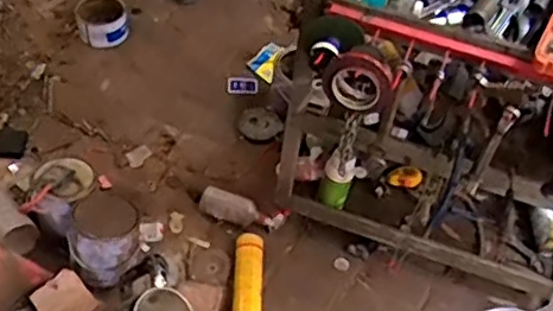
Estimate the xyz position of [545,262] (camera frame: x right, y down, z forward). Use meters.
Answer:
(0.623, 0.250, 1.630)

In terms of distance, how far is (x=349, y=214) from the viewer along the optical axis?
64.48 inches

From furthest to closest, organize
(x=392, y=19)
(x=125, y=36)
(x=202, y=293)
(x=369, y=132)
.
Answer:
1. (x=125, y=36)
2. (x=202, y=293)
3. (x=369, y=132)
4. (x=392, y=19)

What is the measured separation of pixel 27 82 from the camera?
1.925 metres

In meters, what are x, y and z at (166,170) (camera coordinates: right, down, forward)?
(-0.293, 0.039, 1.816)

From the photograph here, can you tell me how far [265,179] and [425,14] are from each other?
77.6 cm

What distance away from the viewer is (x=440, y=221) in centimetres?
167.9

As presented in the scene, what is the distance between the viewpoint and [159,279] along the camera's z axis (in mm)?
1375

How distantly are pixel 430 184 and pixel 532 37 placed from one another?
561 mm

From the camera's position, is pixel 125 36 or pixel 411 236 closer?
pixel 411 236

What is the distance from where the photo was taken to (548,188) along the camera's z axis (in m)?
1.189

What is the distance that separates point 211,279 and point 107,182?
376 mm

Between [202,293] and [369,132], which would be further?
[202,293]

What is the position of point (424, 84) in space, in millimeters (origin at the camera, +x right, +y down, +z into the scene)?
(328, -157, 1553)

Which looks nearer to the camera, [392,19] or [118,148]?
[392,19]

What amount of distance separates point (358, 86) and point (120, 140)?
0.938 meters

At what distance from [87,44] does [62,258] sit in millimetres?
710

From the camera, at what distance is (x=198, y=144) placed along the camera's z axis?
6.043ft

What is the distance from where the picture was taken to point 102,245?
4.838 ft

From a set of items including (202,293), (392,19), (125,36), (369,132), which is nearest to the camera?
(392,19)

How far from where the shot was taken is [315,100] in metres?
1.375

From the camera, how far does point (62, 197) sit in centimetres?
156.8

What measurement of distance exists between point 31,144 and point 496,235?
1.206 meters
